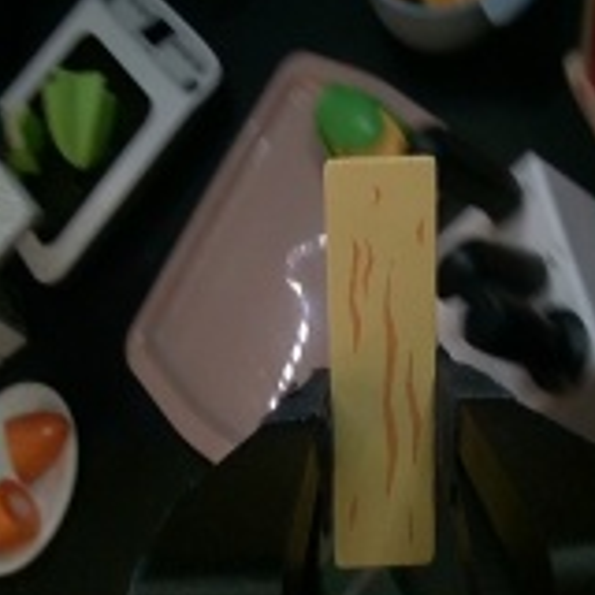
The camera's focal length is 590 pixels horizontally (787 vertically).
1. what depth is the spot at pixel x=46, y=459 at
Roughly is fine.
The spot at pixel x=46, y=459 sits 43 cm from the camera.
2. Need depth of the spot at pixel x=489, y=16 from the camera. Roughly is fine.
Looking through the camera, the spot at pixel x=489, y=16 is about 38 cm away.
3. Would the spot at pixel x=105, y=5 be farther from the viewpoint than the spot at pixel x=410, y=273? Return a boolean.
true
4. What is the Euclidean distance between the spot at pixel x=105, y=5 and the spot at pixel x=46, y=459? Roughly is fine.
The 3D distance between the spot at pixel x=105, y=5 and the spot at pixel x=46, y=459 comes to 29 cm.
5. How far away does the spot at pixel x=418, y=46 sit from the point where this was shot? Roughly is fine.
The spot at pixel x=418, y=46 appears at a camera distance of 42 cm.
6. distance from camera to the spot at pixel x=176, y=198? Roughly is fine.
From where the picture was taken, the spot at pixel x=176, y=198 is about 49 cm away.
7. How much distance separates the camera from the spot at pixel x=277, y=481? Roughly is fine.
In this image, the depth of the spot at pixel x=277, y=481 is roughly 9 cm.
